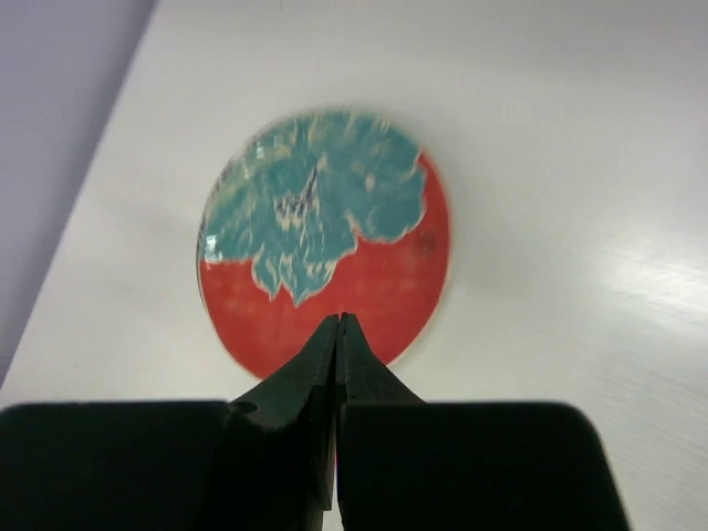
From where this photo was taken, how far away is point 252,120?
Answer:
16.1 in
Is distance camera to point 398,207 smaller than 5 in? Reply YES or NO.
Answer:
NO
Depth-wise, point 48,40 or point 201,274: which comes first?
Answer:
point 201,274
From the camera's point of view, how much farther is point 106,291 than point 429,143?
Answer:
4.4 in
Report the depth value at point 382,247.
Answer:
12.3 in
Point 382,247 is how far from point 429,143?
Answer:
3.6 in
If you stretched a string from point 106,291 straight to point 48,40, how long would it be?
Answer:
10.5 in
